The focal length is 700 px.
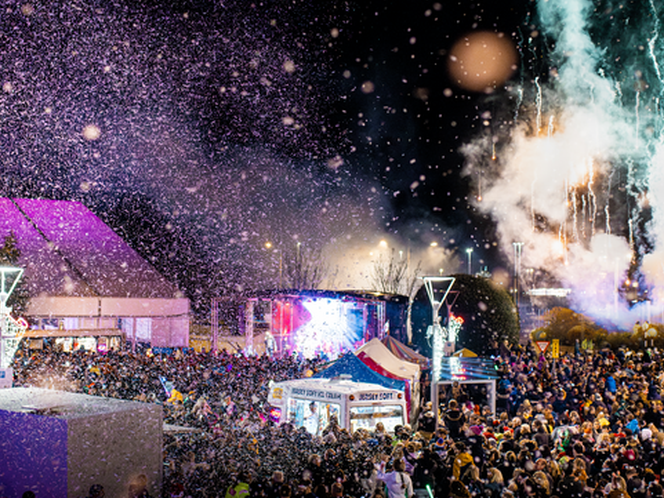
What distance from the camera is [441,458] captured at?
34.0 feet

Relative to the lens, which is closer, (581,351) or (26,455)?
(26,455)

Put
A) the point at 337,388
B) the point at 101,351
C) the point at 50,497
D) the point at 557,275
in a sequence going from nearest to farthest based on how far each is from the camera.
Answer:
the point at 50,497 → the point at 337,388 → the point at 101,351 → the point at 557,275

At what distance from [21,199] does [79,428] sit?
37966 millimetres

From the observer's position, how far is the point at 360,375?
16.4 metres

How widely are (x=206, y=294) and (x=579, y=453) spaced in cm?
5666

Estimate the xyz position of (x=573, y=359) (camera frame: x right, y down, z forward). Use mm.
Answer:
(8911, 4069, 25973)

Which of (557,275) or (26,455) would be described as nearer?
(26,455)

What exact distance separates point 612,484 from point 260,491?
429 cm

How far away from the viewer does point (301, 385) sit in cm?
1570

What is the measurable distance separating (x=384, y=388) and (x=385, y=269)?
168 feet

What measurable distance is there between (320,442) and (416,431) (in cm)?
418

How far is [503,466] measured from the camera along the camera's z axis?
31.9ft

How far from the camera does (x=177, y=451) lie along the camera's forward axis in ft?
38.6

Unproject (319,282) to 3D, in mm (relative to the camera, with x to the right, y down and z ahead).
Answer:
(-1124, 3036, 64736)

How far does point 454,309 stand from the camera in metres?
41.0

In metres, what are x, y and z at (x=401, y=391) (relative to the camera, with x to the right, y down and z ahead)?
(1.52, 3.13, 15.57)

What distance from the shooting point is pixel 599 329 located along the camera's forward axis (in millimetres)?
39528

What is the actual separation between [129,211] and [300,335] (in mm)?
37800

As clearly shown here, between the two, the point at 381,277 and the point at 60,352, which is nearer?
the point at 60,352

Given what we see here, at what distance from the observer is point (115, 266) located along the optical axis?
134 ft

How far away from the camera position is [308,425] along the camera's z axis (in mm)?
15604

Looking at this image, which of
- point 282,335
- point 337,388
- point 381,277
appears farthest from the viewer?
point 381,277
